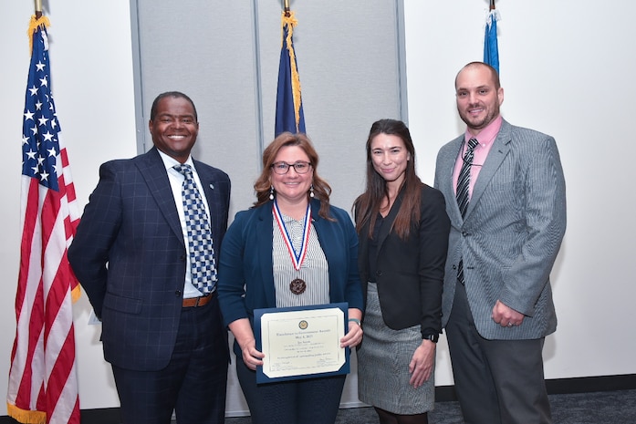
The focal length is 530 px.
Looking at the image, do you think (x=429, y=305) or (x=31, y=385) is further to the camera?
(x=31, y=385)

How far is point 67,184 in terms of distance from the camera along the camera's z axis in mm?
3186

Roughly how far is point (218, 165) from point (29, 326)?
1531mm

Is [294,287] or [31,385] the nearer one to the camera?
[294,287]

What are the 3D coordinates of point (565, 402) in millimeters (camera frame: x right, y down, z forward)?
(1754, 1352, 3754)

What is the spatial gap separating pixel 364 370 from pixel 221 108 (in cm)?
217

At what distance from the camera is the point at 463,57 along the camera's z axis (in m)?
3.85

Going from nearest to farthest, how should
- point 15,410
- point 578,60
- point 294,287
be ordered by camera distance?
point 294,287 → point 15,410 → point 578,60

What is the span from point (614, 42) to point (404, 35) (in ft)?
5.14

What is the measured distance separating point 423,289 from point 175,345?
1015mm

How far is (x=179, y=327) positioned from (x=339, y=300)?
665 mm

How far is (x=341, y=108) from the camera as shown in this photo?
3742mm

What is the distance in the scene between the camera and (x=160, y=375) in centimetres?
212

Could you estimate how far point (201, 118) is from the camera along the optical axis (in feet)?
12.1

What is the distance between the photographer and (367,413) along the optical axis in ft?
12.1

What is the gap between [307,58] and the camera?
12.2 ft

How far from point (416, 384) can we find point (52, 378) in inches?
88.2

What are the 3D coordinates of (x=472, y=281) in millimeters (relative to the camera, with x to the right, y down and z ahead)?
(642, 289, 2205)

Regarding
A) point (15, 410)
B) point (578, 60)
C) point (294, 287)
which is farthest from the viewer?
point (578, 60)

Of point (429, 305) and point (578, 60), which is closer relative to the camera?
point (429, 305)

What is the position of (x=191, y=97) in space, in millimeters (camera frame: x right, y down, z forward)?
(-870, -789, 3633)

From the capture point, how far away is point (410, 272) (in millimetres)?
2096

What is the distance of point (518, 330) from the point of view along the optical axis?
85.0 inches
